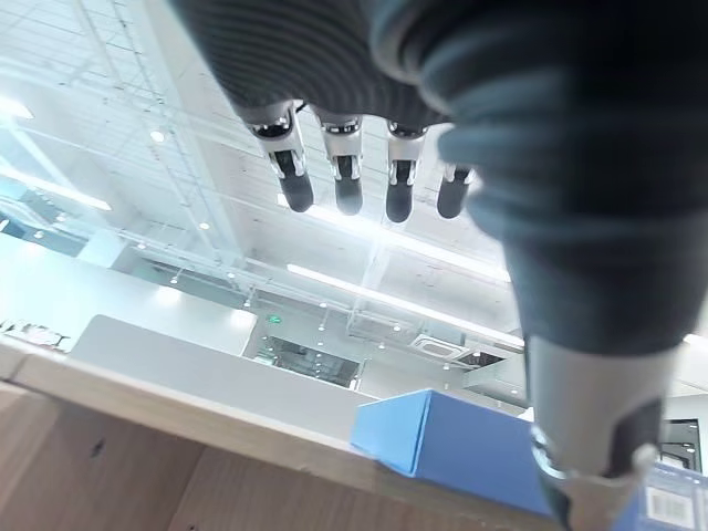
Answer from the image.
[INFO] the point at (571, 324) or the point at (299, 162) farther away: The point at (299, 162).
[INFO] d(the point at (238, 447), the point at (373, 61)): 177mm.
[INFO] further back: the point at (373, 61) or the point at (238, 447): The point at (238, 447).
[INFO] the point at (689, 139) to the point at (292, 30) straight line: 73mm.
[INFO] Euclidean the point at (450, 479)–the point at (299, 162): 168mm.
[INFO] the point at (689, 139)-the point at (292, 30) closer to camera: The point at (689, 139).
[INFO] range to the point at (450, 479): 166mm.
